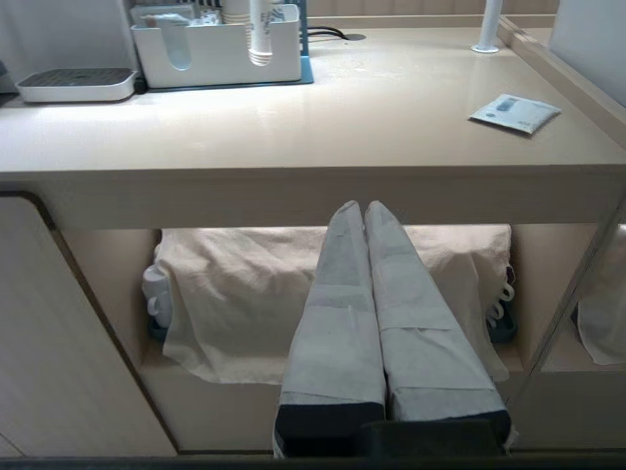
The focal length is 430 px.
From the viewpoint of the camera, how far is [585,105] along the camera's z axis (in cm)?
65.9

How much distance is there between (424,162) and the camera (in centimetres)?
55.5

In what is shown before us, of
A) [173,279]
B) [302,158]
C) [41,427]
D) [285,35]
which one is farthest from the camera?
[41,427]

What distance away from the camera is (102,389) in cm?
92.4

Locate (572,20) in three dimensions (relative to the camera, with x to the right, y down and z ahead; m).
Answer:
(0.481, -0.398, 0.770)

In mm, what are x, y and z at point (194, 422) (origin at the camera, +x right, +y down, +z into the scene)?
(-289, 458, 1035)

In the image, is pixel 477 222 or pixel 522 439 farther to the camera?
pixel 522 439

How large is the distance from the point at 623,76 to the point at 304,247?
0.629 meters

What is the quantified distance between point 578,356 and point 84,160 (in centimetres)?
101.3

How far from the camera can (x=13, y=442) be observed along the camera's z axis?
1105 millimetres

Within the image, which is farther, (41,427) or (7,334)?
(41,427)

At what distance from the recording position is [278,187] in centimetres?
57.6

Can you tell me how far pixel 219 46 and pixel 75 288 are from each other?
18.83 inches

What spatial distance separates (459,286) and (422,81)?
0.402 metres

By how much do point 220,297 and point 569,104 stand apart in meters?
0.739

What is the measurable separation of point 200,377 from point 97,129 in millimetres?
527

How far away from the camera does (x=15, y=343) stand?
82.7cm

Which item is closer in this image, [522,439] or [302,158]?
[302,158]

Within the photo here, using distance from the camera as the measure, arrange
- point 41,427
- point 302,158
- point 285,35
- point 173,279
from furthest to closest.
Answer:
point 41,427 > point 173,279 > point 285,35 > point 302,158

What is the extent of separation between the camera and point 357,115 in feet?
2.211

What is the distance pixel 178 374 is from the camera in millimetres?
906

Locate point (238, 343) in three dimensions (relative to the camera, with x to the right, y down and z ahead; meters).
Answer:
(-0.160, 0.235, 0.920)

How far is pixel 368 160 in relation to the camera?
56.2 centimetres
